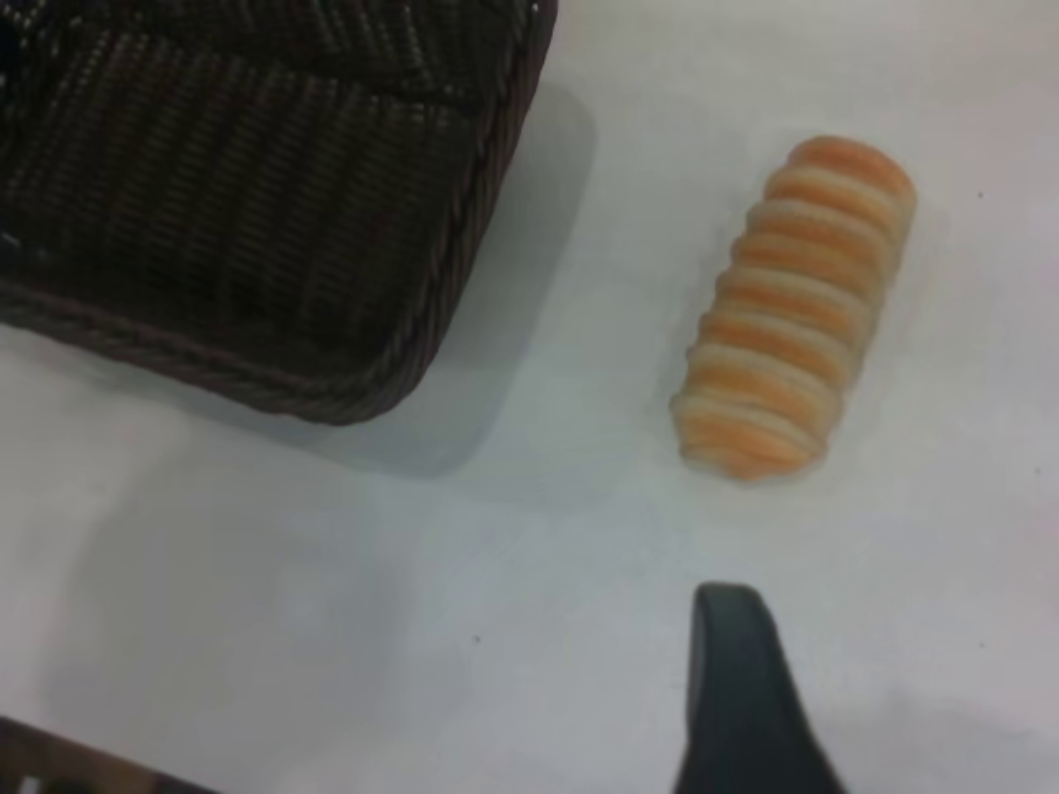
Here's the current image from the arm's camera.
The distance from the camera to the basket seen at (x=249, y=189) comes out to 18.5 inches.
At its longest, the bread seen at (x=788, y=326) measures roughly 5.5 inches.
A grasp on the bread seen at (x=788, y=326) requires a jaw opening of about 2.4 inches.
